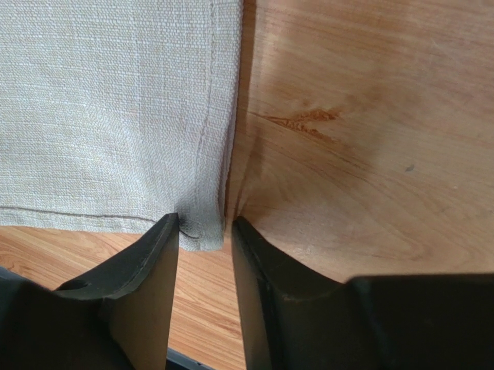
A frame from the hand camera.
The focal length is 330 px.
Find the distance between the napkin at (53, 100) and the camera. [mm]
about 142 mm
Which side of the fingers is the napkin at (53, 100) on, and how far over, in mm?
66 mm to the left
